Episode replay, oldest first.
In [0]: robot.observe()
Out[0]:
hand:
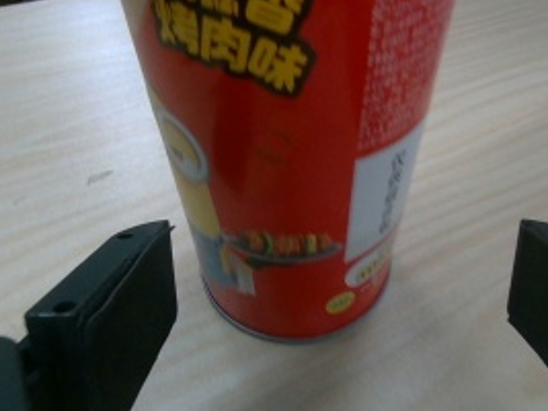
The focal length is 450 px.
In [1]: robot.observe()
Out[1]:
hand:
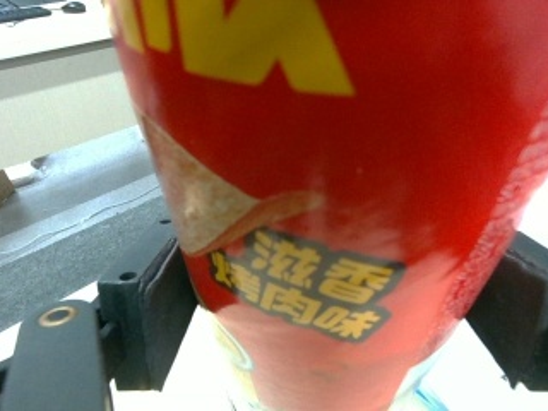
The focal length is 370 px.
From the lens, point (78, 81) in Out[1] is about 142 cm away.
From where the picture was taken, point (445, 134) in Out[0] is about 21 cm away.
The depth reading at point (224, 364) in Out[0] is 14 cm.
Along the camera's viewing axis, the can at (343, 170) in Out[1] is 4 cm out.
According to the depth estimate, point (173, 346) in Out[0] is 15 cm from the camera.
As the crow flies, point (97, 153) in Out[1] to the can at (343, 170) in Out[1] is 233 cm.
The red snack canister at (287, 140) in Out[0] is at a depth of 8 cm.
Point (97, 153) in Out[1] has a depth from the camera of 213 cm.
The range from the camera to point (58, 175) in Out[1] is 197 cm.
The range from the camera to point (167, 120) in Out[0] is 9 cm.
